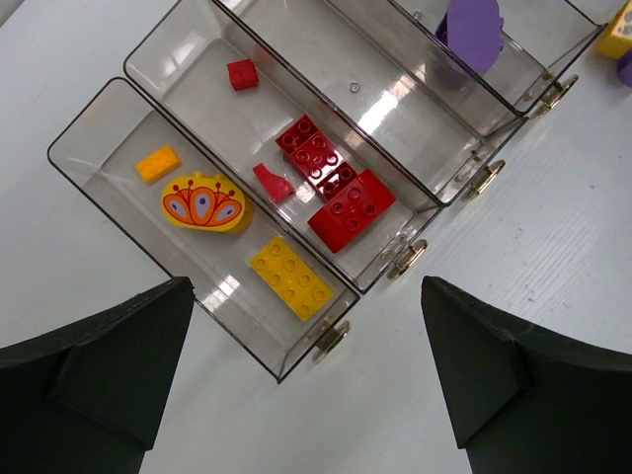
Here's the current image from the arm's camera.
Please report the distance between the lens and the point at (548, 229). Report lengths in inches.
12.3 inches
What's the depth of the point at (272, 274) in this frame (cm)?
29.4 centimeters
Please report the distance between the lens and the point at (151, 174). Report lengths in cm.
30.9 centimeters
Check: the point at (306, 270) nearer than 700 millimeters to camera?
yep
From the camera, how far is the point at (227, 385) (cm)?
31.8 centimeters
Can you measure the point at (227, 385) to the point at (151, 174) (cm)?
18.3 centimeters
